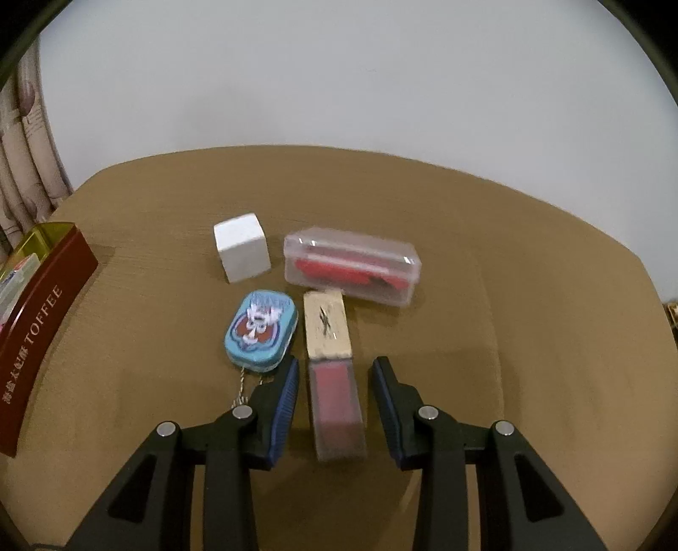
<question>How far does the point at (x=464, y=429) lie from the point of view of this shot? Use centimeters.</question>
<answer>Roughly 6.4 cm</answer>
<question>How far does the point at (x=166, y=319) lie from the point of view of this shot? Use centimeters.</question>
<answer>Roughly 13.3 cm</answer>
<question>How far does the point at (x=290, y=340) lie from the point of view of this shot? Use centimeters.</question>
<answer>Roughly 12.5 cm</answer>
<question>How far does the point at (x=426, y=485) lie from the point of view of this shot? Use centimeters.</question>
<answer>Roughly 4.3 cm</answer>
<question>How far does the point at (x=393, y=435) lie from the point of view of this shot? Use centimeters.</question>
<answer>Roughly 6.7 cm</answer>
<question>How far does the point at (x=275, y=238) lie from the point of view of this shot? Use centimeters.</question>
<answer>Roughly 17.3 cm</answer>
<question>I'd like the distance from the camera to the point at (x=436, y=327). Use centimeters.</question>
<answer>Roughly 13.7 cm</answer>
